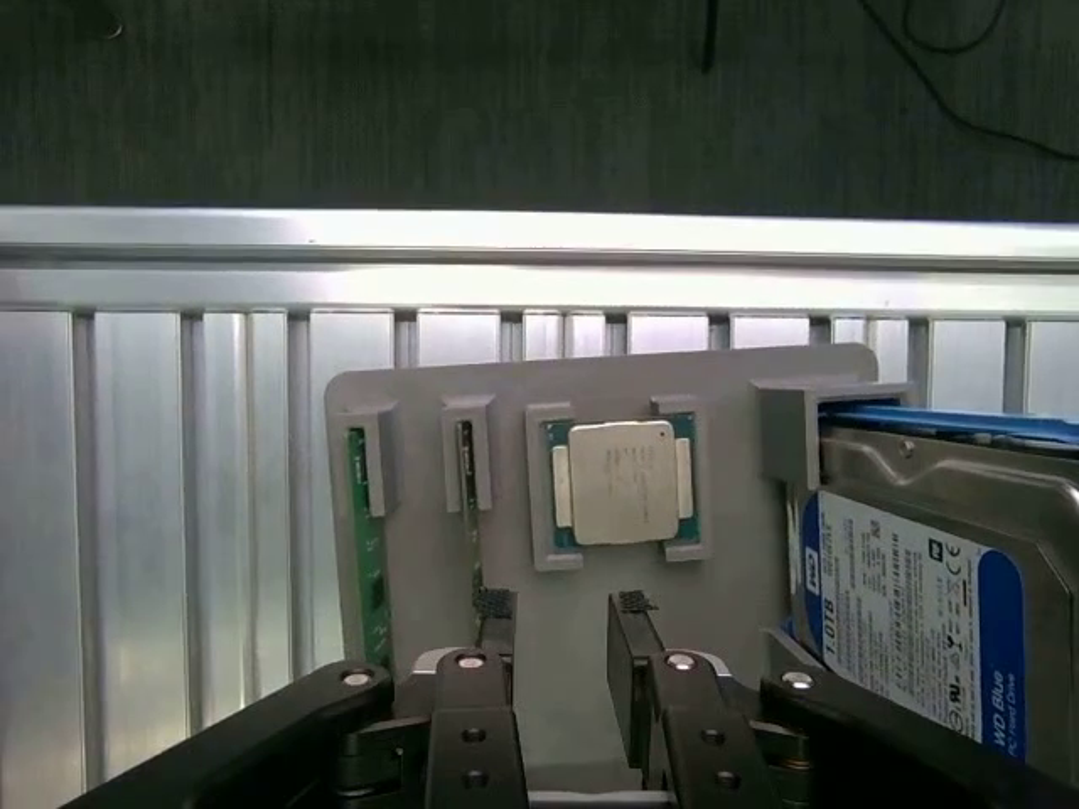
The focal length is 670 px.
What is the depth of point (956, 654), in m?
0.155
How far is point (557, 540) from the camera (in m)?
0.239
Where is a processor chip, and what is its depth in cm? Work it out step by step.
Pixel: (624, 462)
Edge pixels: (621, 424), (627, 543)
Size in pixels = √((627 - 621)² + (543 - 424)²) = 119 px
True size ≈ 4.3 cm
Depth = focal length · true size / size in pixels = 670 · 4.3 / 119 = 24.2 cm
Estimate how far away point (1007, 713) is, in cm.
14.0
